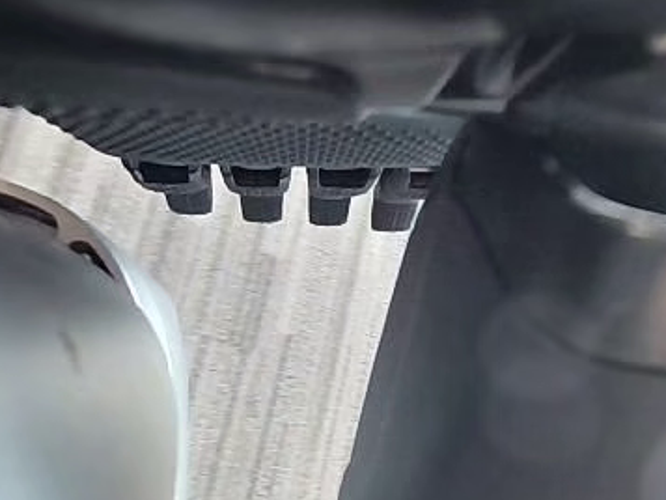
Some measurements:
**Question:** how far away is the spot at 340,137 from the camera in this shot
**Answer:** 69 mm

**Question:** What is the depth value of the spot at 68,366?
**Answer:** 110 mm

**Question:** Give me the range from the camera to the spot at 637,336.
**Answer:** 45 mm

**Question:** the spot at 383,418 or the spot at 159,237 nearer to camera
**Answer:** the spot at 383,418

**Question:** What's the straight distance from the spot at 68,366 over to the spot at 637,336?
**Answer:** 103 mm

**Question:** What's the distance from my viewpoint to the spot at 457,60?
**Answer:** 51 mm

